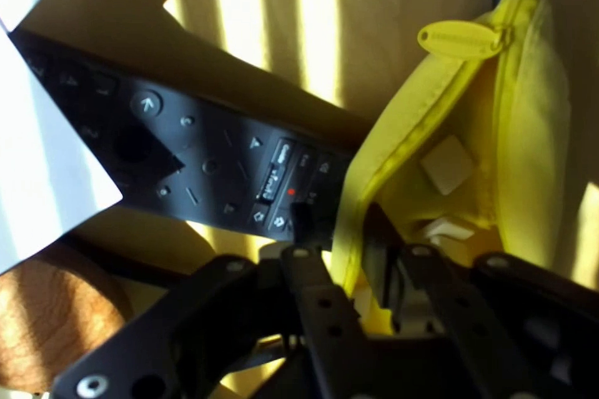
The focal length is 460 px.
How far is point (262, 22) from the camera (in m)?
0.169
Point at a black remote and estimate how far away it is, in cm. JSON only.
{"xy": [208, 156], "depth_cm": 15.8}
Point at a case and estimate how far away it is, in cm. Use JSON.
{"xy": [536, 137], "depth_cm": 15.6}
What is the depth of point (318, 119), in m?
0.186
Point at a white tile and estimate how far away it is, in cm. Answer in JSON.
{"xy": [448, 164], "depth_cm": 17.2}
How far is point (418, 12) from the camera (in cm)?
18.2
